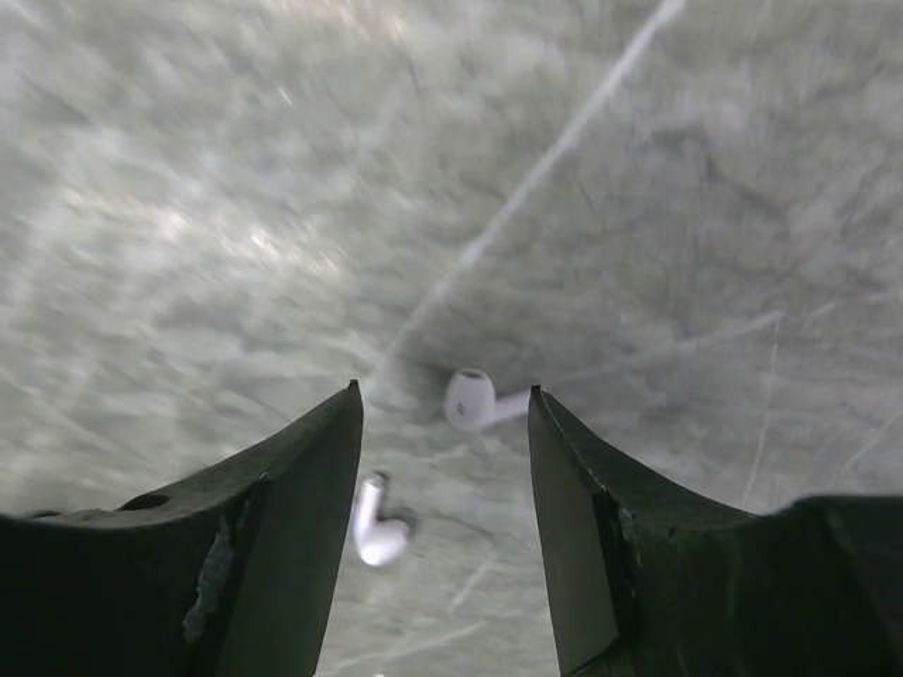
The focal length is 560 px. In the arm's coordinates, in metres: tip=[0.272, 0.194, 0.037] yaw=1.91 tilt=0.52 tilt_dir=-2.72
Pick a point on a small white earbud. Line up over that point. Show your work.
Small white earbud: pixel (471, 405)
Spot straight below the gripper: (450, 364)
Error right in the picture ~ 0.007 m
Error up in the picture ~ -0.014 m
Picture right, in the arm's axes = (cos(yaw), sin(yaw)) = (cos(1.91), sin(1.91)) = (-0.333, 0.943)
Picture up, in the arm's axes = (-sin(yaw), cos(yaw)) = (-0.943, -0.333)
Move = error right * picture right + error up * picture up = 0.007 * (-0.333, 0.943) + (-0.014) * (-0.943, -0.333) = (0.011, 0.011) m
Goal = tip + move = (0.272, 0.194) + (0.011, 0.011) = (0.283, 0.205) m
Length of the move = sqrt(0.011**2 + 0.011**2) = 0.016 m
Lined up already (within 0.02 m)? 0.016 < 0.02, so yes
